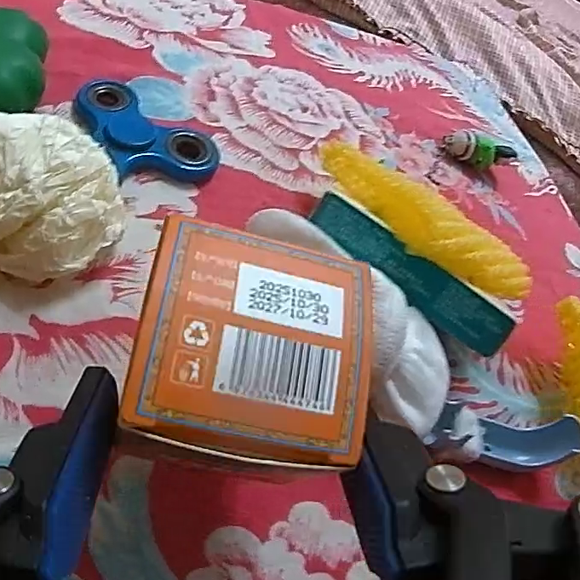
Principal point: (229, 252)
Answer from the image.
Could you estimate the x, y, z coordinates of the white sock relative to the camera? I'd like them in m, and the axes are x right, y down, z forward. (0.058, 0.034, 0.155)
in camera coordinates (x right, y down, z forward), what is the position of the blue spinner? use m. (-0.035, -0.049, 0.215)
